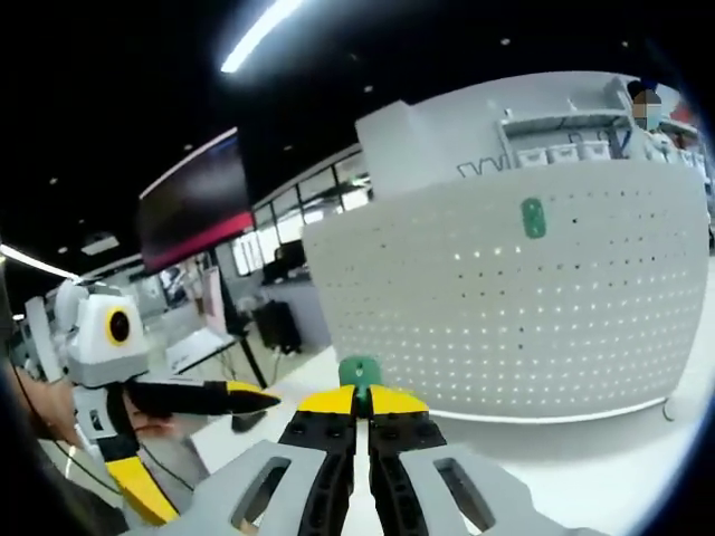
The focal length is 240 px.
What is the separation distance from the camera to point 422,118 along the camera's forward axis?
2.38 metres

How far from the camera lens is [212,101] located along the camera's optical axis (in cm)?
140.4

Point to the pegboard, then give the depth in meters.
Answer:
(525, 303), 0.237 meters

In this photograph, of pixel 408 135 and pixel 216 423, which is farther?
pixel 408 135

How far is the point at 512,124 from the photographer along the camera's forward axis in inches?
56.07

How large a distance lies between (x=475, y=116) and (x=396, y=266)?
2.76m

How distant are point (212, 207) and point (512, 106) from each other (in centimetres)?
289.3

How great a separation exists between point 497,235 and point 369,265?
0.19 metres

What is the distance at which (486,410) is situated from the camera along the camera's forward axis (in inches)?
11.93

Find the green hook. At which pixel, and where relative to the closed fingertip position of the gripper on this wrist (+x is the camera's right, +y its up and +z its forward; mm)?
(360, 372), offset (-12, 4, -7)

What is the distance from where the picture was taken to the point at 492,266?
0.25 metres

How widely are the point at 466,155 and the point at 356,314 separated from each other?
263.9 cm

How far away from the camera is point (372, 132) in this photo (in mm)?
2623

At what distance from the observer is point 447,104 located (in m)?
2.14

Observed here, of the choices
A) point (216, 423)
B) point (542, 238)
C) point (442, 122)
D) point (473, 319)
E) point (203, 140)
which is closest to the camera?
point (542, 238)

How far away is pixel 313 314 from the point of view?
2.55m

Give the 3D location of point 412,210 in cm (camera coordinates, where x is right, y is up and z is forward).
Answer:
(6.5, 8.4, 29.1)

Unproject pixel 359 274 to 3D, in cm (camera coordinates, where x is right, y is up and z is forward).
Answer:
(-0.4, 0.3, 37.1)

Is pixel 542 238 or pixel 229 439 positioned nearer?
pixel 542 238
